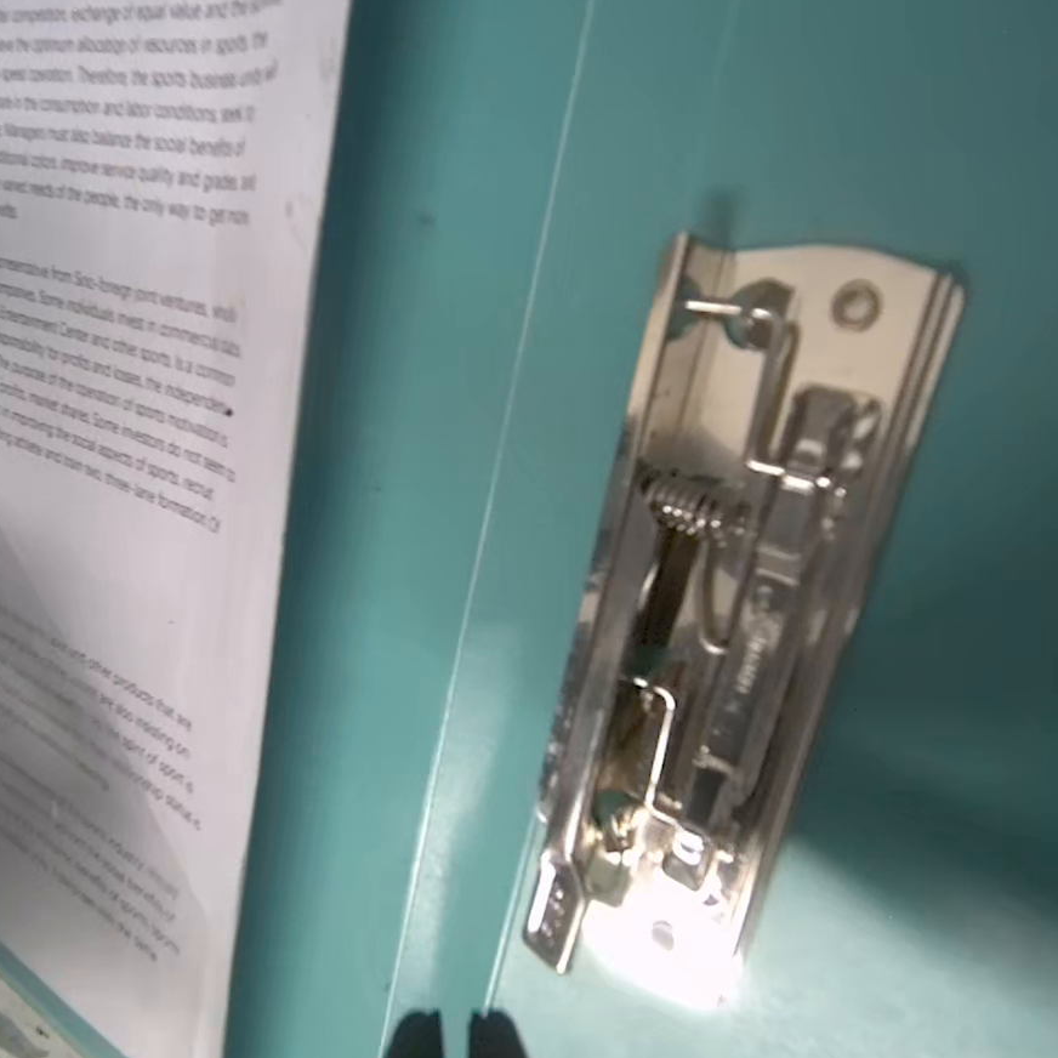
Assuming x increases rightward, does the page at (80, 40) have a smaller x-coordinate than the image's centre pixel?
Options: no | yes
yes
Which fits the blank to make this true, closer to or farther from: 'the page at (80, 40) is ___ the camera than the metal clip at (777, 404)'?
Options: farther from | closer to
farther from
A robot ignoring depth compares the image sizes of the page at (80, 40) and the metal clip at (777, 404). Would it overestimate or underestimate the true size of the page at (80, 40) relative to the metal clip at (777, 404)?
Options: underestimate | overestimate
underestimate
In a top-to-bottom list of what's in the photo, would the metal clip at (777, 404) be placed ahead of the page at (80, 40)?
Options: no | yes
no
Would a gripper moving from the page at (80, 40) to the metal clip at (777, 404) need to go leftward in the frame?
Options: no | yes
no
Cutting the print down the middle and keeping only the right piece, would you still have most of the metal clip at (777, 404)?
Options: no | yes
yes
